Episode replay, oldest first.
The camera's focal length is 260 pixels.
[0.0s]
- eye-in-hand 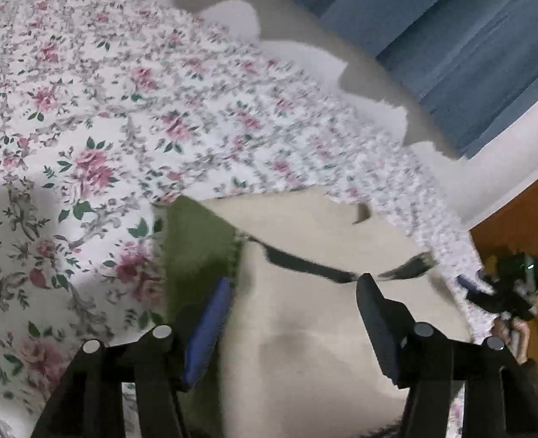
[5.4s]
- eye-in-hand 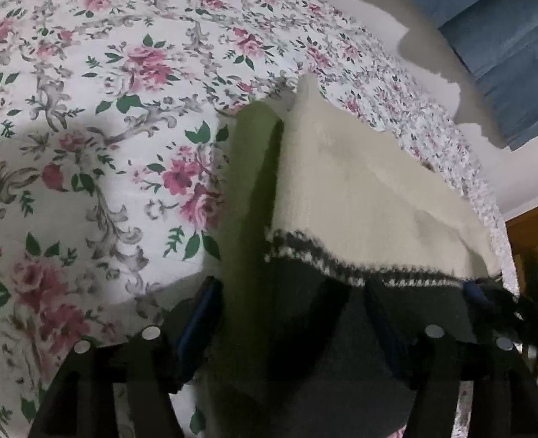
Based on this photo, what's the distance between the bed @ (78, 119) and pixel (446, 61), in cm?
95.2 centimetres
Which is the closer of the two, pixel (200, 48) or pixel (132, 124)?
pixel (132, 124)
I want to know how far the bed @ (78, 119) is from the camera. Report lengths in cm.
10.2 centimetres
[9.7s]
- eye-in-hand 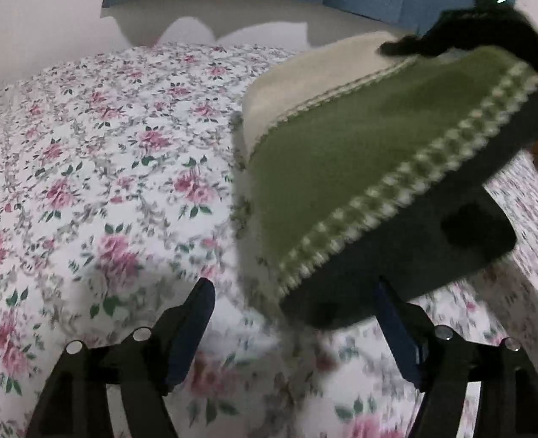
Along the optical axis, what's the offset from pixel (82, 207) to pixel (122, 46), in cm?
37.1 centimetres
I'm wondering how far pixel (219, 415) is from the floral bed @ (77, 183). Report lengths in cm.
24.0 centimetres
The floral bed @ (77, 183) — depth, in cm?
21.1 centimetres
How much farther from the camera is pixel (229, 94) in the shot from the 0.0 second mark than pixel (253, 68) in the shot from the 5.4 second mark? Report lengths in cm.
15.0 centimetres
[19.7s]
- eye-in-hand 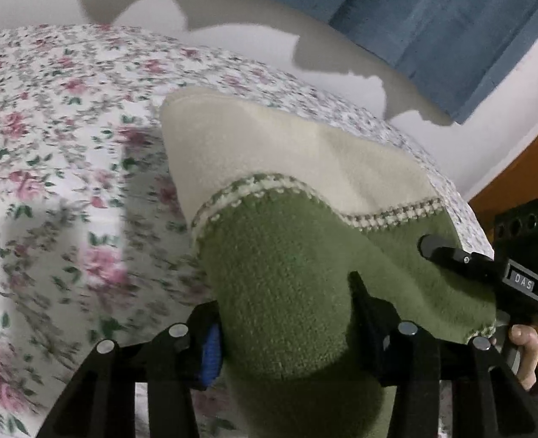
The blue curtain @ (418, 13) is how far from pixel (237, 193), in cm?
71.2 centimetres
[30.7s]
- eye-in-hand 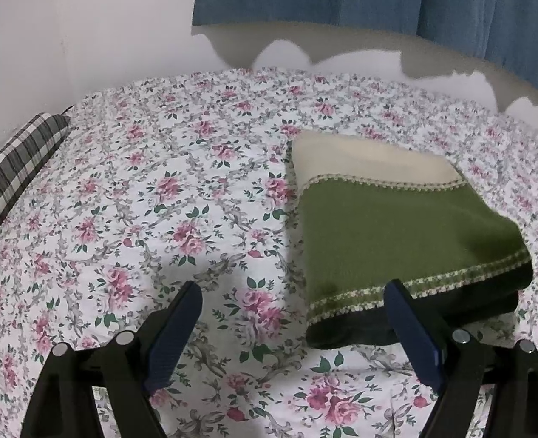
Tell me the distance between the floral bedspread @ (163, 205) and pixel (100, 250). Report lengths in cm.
9.9 centimetres
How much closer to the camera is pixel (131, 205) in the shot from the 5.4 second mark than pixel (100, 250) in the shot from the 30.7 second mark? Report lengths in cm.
15.0 centimetres
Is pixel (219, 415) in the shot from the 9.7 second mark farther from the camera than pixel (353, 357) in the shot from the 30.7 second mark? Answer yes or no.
no
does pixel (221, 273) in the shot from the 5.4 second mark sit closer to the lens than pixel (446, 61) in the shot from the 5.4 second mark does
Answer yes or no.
yes
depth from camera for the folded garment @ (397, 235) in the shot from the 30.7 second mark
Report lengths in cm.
18.8 centimetres
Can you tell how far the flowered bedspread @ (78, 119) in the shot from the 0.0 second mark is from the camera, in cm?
18.0 centimetres
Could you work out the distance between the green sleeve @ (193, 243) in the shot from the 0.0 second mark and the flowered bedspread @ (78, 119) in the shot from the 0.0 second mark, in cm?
16.5 centimetres
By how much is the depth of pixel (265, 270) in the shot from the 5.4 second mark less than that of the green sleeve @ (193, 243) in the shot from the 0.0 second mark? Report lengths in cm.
6.7 centimetres
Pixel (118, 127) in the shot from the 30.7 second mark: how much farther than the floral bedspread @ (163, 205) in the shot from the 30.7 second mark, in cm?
15.3 centimetres
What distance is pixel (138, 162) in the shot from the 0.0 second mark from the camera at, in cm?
20.4 centimetres
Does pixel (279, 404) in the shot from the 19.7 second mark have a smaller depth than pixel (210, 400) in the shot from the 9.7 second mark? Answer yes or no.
yes
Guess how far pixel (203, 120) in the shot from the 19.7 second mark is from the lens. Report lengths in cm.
14.0 centimetres
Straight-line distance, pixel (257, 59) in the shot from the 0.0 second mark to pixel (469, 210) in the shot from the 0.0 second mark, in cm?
211.3 centimetres
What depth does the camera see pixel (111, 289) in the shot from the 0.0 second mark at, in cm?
14.2 centimetres
